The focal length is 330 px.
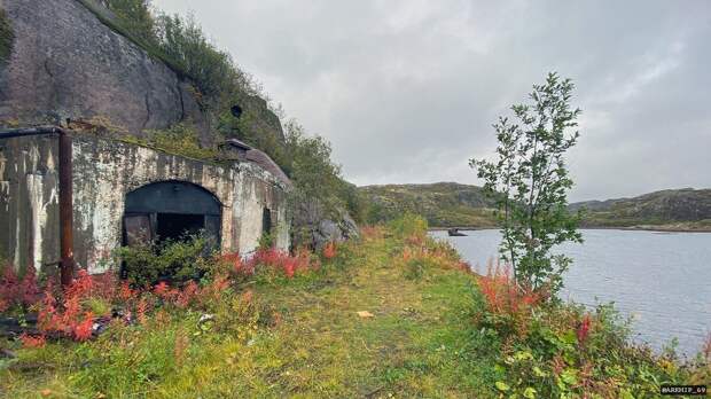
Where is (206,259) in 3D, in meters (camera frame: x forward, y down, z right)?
(8.87, 1.60, -3.95)

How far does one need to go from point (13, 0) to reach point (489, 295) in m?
14.4

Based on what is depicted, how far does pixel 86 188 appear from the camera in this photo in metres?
6.82

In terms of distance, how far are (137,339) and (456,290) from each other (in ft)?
24.7

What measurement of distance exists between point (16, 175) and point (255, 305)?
16.9ft

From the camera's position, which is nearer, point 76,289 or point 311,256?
point 76,289

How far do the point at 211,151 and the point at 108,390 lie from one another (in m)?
7.21

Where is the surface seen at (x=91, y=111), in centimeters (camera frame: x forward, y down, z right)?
(1109, -292, -881)

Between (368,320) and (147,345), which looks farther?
(368,320)

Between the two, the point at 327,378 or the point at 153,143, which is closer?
the point at 327,378

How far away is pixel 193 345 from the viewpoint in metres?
5.05

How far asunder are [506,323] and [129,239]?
7922 mm

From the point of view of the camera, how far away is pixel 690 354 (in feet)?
24.9

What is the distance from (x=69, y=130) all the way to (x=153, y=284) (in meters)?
3.67

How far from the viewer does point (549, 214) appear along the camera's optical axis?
6.20 metres

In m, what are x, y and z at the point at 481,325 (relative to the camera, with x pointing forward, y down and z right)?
(5.83, 2.20, 2.20)

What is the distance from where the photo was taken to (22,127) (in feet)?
22.7

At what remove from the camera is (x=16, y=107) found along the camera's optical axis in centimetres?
892

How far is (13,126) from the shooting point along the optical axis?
7375 millimetres

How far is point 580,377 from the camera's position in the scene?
158 inches

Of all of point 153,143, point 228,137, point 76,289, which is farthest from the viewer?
point 228,137

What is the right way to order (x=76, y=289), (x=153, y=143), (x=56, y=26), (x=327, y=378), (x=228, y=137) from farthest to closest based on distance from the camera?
(x=228, y=137), (x=56, y=26), (x=153, y=143), (x=76, y=289), (x=327, y=378)

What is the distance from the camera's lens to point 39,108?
31.2 ft
